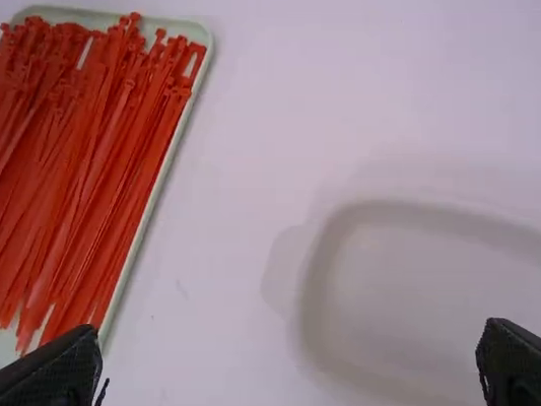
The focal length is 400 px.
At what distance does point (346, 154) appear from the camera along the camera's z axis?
33.7cm

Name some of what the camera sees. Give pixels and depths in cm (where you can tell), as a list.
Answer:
- white tub (441,296): 28.6 cm
- ties (66,162)

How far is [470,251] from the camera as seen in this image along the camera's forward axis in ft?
0.949

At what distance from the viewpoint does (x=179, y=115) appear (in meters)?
0.373

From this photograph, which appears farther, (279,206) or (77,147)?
(77,147)

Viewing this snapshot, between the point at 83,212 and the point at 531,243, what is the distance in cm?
37.6

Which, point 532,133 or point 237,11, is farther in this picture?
point 237,11

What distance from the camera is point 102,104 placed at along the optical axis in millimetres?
401

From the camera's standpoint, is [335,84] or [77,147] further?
[77,147]

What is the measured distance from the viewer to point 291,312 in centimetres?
31.1

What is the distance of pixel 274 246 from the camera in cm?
32.9

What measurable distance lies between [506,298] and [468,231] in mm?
54

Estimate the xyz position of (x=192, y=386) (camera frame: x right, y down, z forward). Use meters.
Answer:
(-0.061, 0.143, 0.313)

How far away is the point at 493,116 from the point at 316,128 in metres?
0.147

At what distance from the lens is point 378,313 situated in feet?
0.963

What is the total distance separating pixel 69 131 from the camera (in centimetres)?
40.4

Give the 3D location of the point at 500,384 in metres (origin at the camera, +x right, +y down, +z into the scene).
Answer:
(0.050, 0.040, 0.084)

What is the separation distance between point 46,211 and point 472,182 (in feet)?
1.248
